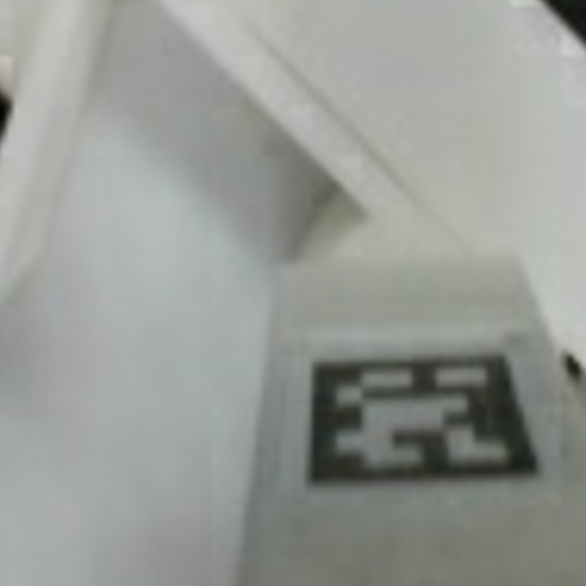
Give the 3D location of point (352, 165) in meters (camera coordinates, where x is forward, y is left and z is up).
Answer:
(0.123, -0.007, 0.009)

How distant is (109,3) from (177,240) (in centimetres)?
2.2

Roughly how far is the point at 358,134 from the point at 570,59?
0.027 metres

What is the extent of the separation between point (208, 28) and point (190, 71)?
0.027 meters

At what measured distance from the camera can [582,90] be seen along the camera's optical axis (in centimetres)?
12.0

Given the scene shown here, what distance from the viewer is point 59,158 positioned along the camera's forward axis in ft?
0.462

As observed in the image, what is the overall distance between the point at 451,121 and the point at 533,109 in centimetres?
1.0

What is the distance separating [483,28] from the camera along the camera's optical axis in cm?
12.0

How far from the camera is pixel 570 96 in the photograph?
12.0 cm

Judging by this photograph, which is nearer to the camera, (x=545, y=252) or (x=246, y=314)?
(x=545, y=252)

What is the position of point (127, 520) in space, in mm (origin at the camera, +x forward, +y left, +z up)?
(156, 26, -20)

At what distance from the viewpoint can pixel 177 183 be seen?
15.0 cm

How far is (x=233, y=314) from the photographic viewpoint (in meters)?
0.152

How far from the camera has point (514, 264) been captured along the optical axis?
0.122m

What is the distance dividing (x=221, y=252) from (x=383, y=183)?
1.41 inches

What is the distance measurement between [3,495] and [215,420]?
0.033 metres

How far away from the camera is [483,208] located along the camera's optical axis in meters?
0.122

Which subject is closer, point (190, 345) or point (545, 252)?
point (545, 252)

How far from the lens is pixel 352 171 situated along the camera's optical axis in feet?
0.403

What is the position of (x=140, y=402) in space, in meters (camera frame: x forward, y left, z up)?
(0.154, 0.023, -0.009)
